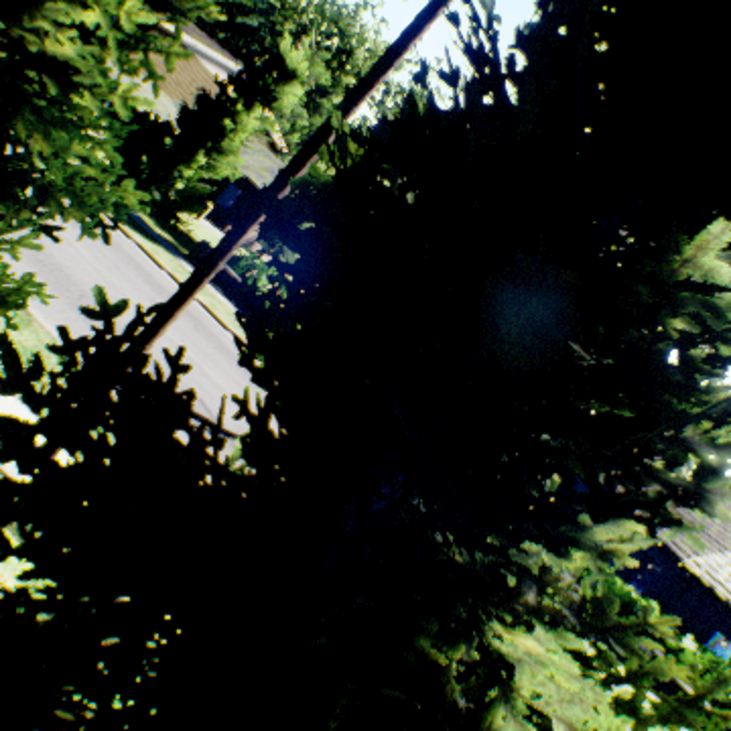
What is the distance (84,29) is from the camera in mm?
5924

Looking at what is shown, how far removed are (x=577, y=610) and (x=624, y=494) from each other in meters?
0.72

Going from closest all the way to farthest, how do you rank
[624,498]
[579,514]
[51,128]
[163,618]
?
[163,618] < [624,498] < [579,514] < [51,128]

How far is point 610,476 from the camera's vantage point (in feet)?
14.2

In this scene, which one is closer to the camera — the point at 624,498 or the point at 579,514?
the point at 624,498

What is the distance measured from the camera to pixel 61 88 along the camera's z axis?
5.26 metres

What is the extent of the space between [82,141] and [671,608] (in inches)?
954

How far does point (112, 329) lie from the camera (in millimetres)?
4826

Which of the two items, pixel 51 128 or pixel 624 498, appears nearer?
pixel 624 498

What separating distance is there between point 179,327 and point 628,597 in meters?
16.0

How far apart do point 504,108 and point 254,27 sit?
60.3m

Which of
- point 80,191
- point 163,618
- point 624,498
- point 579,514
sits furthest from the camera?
point 80,191

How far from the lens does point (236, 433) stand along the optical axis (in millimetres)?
13195

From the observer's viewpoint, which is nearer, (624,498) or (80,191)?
(624,498)

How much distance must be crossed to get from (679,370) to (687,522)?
110 cm

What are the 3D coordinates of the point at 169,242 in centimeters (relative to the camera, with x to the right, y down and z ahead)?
(-698, -459, 2374)

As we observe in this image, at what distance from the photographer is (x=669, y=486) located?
3793 mm

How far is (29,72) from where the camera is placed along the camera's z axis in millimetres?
5491

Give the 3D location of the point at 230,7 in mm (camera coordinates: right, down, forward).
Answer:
(-11733, -31593, 54590)

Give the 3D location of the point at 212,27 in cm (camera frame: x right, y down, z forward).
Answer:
(-1393, -3119, 5745)

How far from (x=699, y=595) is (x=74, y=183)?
23849 mm

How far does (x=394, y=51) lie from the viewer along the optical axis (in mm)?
7177

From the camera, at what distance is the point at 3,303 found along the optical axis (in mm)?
6523
